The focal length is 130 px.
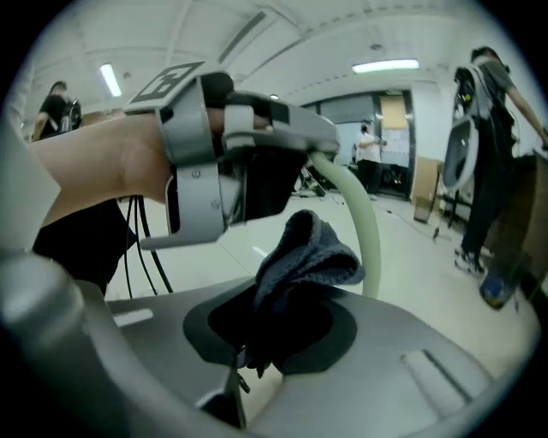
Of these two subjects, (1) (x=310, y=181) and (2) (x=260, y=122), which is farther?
(1) (x=310, y=181)

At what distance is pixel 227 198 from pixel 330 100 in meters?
4.485

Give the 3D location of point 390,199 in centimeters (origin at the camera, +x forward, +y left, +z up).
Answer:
(214.5, -239.5, 32.6)

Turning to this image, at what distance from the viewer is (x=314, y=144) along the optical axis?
0.113m

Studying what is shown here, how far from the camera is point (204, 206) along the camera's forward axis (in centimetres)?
10.4

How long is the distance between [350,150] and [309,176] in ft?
6.497

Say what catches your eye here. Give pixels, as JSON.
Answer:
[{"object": "toilet brush", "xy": [367, 232]}, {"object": "bunched dark grey cloth", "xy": [301, 257]}]

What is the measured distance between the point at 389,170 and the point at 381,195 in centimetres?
60.0

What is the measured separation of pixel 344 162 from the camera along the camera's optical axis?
9.899 feet

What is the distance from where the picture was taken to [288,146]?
4.45 inches

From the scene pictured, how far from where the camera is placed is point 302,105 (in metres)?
3.416

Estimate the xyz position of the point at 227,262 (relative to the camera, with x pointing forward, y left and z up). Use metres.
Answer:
(0.555, 0.217, -0.214)

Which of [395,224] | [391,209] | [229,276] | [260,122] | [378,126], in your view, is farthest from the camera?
[378,126]

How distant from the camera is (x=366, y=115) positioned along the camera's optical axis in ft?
7.477

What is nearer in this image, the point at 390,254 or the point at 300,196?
the point at 390,254

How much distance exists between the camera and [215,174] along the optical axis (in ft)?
0.342

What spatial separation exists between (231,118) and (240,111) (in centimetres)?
1.1

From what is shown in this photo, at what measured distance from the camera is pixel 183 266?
1.616 ft
